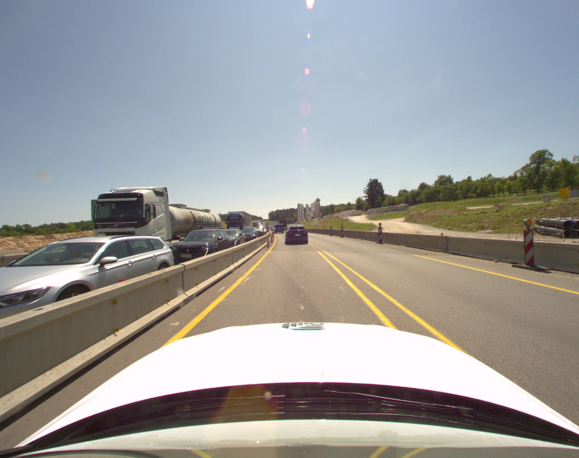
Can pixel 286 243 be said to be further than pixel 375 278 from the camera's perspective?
Yes

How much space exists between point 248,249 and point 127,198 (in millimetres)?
6307

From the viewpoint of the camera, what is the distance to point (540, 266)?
24.4 ft

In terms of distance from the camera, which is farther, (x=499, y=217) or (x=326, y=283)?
(x=499, y=217)

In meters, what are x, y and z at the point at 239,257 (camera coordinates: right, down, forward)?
(-2.02, 1.15, 10.69)

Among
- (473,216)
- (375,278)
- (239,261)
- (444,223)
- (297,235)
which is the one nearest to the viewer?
(375,278)

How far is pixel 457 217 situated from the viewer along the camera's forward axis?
37.7 m

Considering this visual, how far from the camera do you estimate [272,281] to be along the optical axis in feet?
24.1

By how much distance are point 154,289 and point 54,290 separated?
1.36m

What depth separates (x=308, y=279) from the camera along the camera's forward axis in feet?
24.4

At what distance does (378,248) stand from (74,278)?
13663 mm

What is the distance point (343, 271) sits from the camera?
329 inches

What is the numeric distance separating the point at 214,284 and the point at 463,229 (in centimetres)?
3534

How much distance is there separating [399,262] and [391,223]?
139 ft

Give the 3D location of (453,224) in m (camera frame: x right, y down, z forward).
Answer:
(23.19, -0.65, 35.97)

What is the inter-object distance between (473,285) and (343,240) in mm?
17726

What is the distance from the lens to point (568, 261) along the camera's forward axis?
695cm

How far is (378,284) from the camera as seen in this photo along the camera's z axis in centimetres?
645

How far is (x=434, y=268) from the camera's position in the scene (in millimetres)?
8318

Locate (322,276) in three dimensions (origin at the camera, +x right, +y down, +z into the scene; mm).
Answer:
(979, 1388, 7705)

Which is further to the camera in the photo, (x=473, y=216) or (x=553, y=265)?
(x=473, y=216)

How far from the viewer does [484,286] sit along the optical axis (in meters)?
5.80

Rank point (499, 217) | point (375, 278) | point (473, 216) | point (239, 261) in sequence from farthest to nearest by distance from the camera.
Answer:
point (473, 216)
point (499, 217)
point (239, 261)
point (375, 278)
